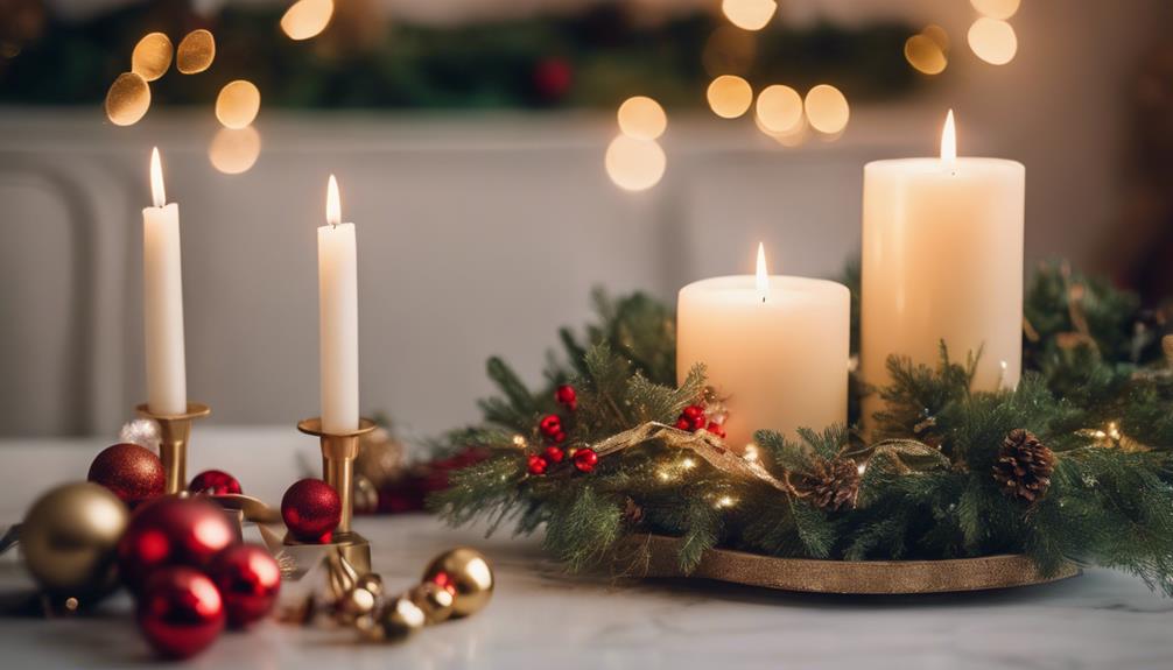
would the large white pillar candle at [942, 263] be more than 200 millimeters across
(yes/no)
No.
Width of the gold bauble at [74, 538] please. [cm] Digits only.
5.1
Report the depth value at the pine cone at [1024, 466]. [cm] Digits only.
95.3
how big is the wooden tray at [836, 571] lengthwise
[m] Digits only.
0.212
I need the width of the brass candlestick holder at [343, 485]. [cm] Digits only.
4.1
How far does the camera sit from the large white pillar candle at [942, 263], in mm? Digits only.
1051
